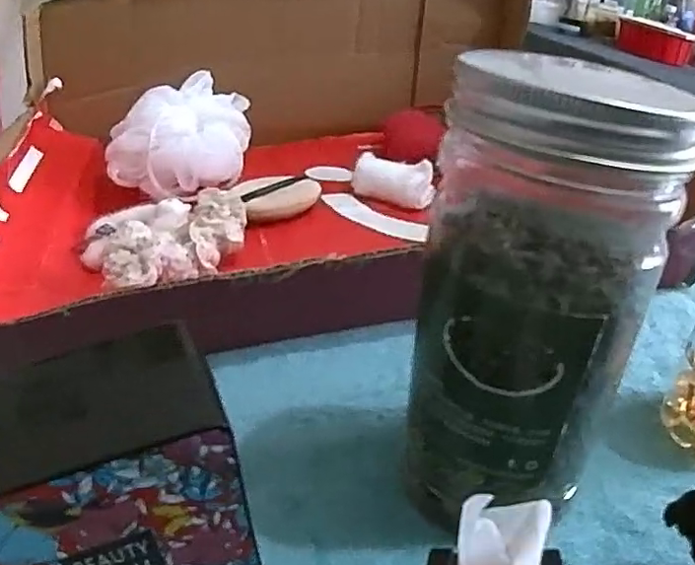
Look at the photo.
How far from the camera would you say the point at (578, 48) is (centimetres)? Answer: I'd say 95.3 centimetres.
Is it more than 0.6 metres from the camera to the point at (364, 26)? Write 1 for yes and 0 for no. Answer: 0
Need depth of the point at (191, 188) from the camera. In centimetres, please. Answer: 34.6 centimetres from the camera.
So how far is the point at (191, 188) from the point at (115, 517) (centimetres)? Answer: About 26.0 centimetres.
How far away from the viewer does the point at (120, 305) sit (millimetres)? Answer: About 203 millimetres.
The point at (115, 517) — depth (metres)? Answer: Estimated at 0.111 metres.
